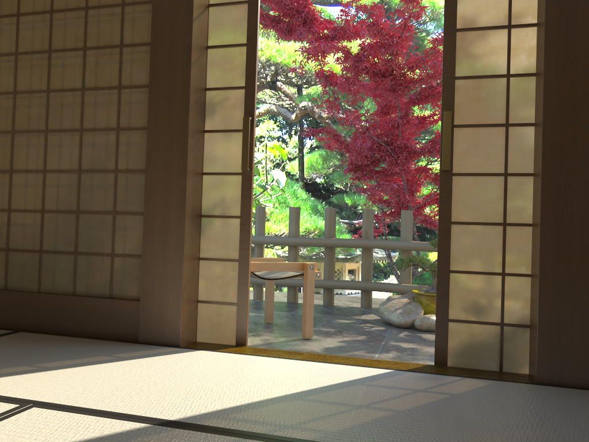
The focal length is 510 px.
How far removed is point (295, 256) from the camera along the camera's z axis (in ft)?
18.1

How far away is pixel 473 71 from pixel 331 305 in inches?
126

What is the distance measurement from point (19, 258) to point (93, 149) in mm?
846

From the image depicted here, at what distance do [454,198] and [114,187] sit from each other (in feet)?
6.34

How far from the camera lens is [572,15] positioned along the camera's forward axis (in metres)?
2.32

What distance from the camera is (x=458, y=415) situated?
185 centimetres

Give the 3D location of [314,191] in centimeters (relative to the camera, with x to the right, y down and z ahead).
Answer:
(35, -52, 893)

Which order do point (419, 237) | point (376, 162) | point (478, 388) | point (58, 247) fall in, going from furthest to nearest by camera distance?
point (419, 237) > point (376, 162) > point (58, 247) > point (478, 388)

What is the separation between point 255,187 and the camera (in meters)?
8.90

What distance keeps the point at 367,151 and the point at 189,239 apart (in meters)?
3.37

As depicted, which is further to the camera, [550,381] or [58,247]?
[58,247]

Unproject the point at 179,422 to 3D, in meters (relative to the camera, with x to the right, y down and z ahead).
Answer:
(-0.38, 0.67, 1.70)

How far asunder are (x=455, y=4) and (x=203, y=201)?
5.69 ft

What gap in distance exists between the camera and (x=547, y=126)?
7.66ft

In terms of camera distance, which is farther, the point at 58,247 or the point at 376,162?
the point at 376,162

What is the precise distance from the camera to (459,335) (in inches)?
102

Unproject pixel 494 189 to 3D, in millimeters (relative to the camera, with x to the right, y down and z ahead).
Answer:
(1010, -161, 2577)

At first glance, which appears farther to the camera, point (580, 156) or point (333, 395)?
point (580, 156)

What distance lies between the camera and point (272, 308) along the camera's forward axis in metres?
4.18

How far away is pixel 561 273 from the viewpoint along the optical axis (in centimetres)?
230

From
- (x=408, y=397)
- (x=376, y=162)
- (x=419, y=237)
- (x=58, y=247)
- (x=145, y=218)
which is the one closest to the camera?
(x=408, y=397)

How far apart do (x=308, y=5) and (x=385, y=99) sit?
4.77 ft

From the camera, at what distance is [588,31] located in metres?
2.30
